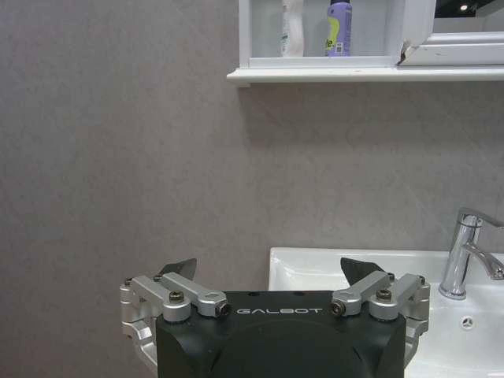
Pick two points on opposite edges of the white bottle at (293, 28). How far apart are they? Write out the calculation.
Physical span ≈ 3.5 cm
Edge pixels: (283, 28), (302, 28)
Span in the image = 302 − 283 = 19 px
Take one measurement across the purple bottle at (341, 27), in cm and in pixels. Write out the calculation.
Physical span ≈ 3.8 cm
Edge pixels: (329, 27), (350, 28)
Span in the image = √((350 − 329)² + (28 − 27)²) = 21 px
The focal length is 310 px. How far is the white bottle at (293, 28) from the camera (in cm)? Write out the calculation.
Depth = focal length × physical span / span in the image = 310 × 3.5 / 19 = 57.1 cm
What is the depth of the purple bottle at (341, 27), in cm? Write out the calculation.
Depth = focal length × physical span / span in the image = 310 × 3.8 / 21 = 56.1 cm
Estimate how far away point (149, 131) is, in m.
0.706
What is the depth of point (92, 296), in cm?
82.8
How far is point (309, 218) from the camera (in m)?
0.722
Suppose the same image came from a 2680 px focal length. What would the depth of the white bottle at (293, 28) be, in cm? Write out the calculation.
Depth = focal length × physical span / span in the image = 2680 × 3.5 / 19 = 493.7 cm
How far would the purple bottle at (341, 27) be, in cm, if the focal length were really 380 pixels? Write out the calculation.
Depth = focal length × physical span / span in the image = 380 × 3.8 / 21 = 68.8 cm
